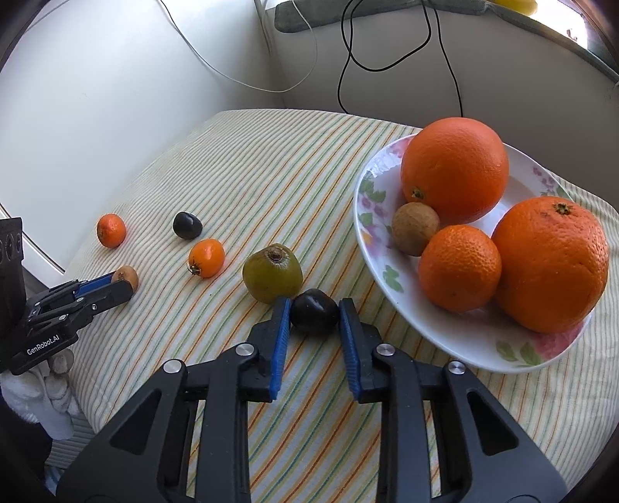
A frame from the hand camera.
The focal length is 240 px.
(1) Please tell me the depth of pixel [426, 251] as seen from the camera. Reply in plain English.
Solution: The depth of pixel [426, 251] is 9.2 cm.
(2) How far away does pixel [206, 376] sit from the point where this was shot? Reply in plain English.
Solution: The camera is separated from pixel [206, 376] by 6.7 cm.
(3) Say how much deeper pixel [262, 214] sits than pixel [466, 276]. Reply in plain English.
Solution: The depth gap between pixel [466, 276] and the farther pixel [262, 214] is 10.8 cm.
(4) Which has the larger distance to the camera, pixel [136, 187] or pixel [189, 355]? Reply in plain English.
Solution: Seen from the camera, of pixel [136, 187] and pixel [189, 355] the further one is pixel [136, 187].
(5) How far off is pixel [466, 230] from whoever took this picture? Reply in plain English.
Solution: Looking through the camera, pixel [466, 230] is about 8.2 cm away.
